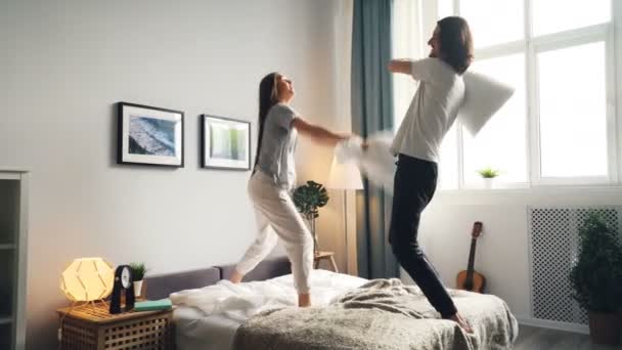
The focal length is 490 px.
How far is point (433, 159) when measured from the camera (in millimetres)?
2178

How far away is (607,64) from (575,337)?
73.8 inches

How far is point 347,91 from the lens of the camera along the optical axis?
4.54m

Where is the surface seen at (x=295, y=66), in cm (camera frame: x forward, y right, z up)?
(416, -14, 93)

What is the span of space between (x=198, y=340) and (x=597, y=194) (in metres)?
2.73

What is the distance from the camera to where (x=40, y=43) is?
8.25 feet

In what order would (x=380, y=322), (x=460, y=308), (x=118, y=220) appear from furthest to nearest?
(x=118, y=220)
(x=460, y=308)
(x=380, y=322)

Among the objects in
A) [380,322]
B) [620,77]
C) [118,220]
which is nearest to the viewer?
[380,322]

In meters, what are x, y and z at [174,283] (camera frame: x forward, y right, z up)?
(2.86, -0.80, -0.64)

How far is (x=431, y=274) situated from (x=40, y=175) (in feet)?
6.50

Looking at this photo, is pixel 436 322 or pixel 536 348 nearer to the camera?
pixel 436 322

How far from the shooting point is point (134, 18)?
2.96 metres

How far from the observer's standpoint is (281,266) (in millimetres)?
3564

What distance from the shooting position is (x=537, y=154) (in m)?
3.65

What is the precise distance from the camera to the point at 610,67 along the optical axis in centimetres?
338

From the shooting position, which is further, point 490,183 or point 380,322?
point 490,183

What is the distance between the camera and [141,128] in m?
2.91

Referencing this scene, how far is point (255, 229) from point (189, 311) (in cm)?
135

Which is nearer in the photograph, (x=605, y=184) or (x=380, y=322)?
(x=380, y=322)

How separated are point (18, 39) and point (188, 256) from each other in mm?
1562

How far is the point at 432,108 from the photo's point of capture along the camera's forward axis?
7.21 feet

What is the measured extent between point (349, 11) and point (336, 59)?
46cm

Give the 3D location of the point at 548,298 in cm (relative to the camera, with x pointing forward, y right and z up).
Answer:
(346, 169, -88)
